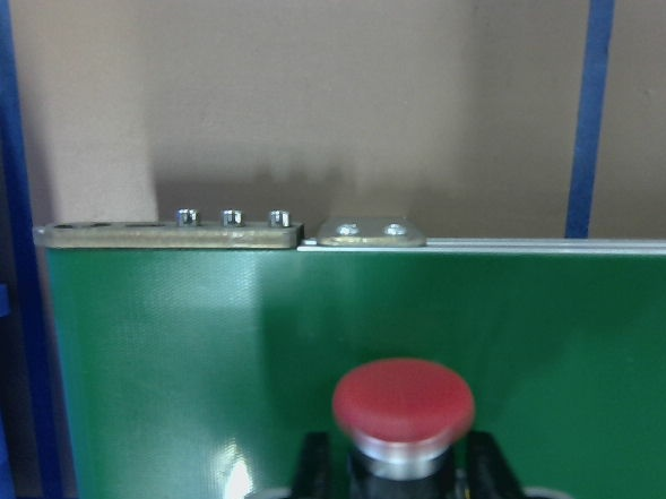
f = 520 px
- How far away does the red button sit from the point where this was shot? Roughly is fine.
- About 142 millimeters
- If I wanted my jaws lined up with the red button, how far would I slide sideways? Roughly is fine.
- 5 millimeters to the left
